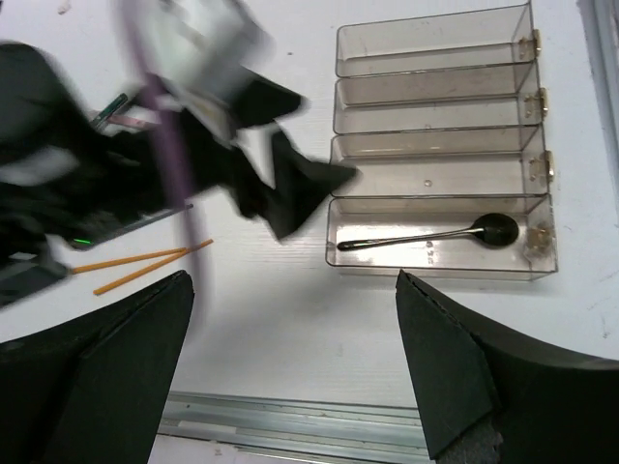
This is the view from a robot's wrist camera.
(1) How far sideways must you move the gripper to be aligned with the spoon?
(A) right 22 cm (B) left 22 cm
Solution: (A)
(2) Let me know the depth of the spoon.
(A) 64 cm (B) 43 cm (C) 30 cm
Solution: (B)
